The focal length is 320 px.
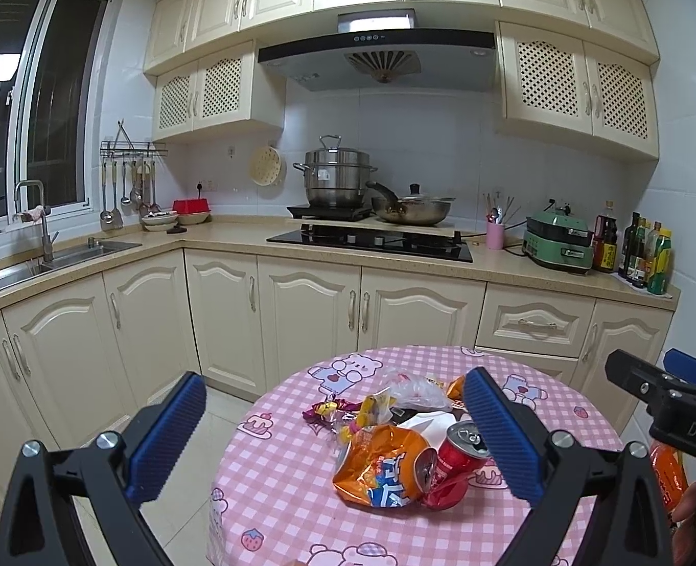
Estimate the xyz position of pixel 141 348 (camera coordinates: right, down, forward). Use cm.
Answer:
(-83.7, 27.0, 106.4)

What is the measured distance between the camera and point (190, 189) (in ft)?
6.005

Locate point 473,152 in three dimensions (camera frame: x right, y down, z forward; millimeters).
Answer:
(584, -600, 1283)

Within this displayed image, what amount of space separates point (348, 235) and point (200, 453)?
1060mm

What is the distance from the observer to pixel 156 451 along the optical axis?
6.9 centimetres

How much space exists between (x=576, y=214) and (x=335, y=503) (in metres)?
1.540

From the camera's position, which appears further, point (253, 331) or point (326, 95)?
point (326, 95)

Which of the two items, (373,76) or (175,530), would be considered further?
(373,76)

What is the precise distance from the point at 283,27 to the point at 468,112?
0.931 m

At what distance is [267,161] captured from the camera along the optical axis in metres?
1.587

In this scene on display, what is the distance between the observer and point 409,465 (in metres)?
0.260

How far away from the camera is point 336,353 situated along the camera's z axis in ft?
3.730

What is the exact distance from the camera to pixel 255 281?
116.8cm

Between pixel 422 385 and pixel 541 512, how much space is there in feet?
1.135

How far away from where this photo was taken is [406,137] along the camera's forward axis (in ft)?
4.476

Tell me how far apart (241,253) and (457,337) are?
839 mm

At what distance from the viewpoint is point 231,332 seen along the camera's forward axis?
128.1 centimetres

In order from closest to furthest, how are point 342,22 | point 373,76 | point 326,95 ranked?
point 342,22
point 373,76
point 326,95

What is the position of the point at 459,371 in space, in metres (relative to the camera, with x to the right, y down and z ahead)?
(0.199, 0.157, 0.522)

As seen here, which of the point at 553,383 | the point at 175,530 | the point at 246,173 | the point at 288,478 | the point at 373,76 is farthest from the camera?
the point at 246,173

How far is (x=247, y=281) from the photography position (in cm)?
118.1

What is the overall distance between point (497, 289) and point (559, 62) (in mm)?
957

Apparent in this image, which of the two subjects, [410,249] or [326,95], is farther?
[326,95]
